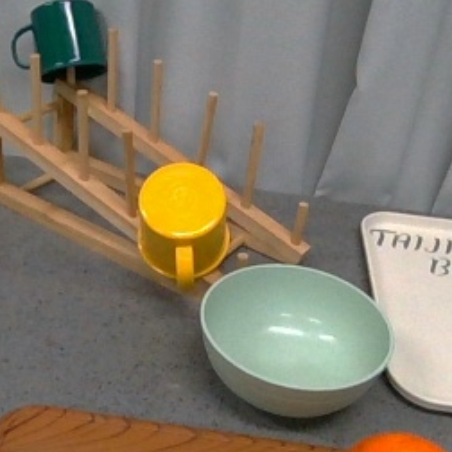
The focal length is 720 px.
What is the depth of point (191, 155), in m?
0.782
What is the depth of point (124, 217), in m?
0.627
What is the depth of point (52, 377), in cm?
52.5
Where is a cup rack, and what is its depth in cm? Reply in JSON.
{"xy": [90, 113], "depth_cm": 71.3}
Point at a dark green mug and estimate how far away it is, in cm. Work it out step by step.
Position in the image: (63, 24)
Edge pixels: (52, 0), (61, 75)
Size in the image = sqrt((61 - 52)^2 + (75 - 0)^2) = 76 px
True size ≈ 7.2 cm
Depth = focal length * true size / size in the image = 720 * 7.2 / 76 = 68.2 cm
